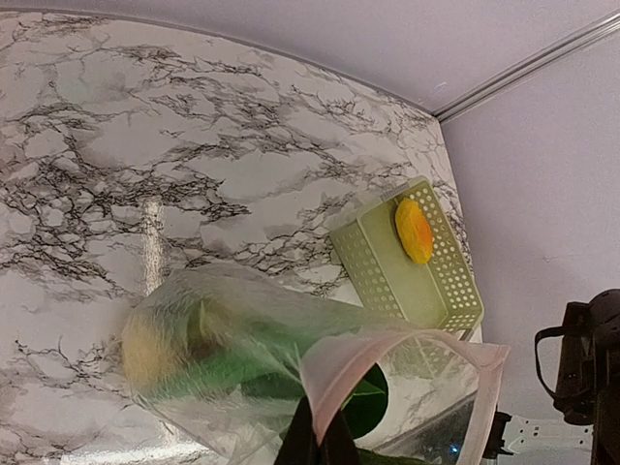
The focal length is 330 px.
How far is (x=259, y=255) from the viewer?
431mm

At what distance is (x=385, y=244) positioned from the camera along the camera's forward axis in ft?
1.858

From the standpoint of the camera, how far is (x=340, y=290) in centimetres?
49.2

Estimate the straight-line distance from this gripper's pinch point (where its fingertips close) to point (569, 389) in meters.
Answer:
0.237

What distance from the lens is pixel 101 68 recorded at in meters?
0.352

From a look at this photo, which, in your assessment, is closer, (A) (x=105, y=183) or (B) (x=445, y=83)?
(A) (x=105, y=183)

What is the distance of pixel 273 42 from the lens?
536 mm

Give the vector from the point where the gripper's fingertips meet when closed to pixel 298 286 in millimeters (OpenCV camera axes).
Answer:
(-25, 12, 361)

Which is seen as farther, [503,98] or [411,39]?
[503,98]

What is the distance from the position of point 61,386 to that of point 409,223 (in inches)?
22.18

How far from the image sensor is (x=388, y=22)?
0.514m

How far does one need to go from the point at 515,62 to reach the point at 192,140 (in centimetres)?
74.5

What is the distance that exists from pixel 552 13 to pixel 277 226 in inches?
28.07

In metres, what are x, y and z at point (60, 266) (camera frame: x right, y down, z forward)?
(-0.283, 0.031, 0.286)

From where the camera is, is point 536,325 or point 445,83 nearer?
point 536,325

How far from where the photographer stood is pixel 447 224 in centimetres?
56.2

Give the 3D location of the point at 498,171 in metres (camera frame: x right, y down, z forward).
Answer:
(0.451, -0.167, 0.715)

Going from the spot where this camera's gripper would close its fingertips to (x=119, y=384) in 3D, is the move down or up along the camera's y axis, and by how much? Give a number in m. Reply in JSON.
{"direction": "down", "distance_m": 0.106}

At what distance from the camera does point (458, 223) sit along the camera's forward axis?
0.744m

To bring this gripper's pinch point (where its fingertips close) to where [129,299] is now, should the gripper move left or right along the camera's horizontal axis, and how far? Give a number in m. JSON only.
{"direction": "left", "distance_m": 0.212}

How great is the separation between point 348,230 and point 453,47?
48.7 cm

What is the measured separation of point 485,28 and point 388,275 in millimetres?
548

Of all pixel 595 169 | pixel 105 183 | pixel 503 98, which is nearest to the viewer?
pixel 105 183

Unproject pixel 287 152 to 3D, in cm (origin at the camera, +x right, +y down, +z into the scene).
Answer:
(-4.5, -13.5, 49.8)

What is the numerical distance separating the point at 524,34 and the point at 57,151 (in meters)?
0.874

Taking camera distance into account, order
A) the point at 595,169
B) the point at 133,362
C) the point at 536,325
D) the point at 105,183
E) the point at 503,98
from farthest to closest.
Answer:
the point at 503,98
the point at 536,325
the point at 595,169
the point at 105,183
the point at 133,362

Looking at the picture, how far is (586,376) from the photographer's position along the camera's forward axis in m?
0.182
